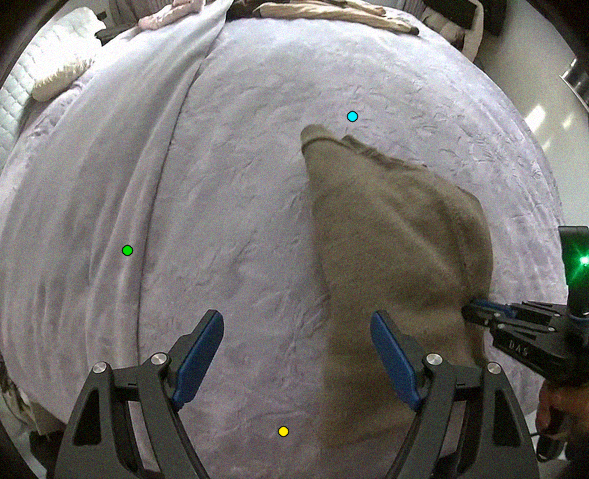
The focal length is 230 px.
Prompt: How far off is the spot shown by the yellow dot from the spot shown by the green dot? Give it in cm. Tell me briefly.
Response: Around 23.7 cm.

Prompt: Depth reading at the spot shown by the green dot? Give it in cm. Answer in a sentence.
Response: It's about 19.8 cm away.

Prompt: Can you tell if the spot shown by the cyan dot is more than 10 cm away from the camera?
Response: Yep.

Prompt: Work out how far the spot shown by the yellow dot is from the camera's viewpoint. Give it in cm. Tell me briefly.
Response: 15.3 cm.

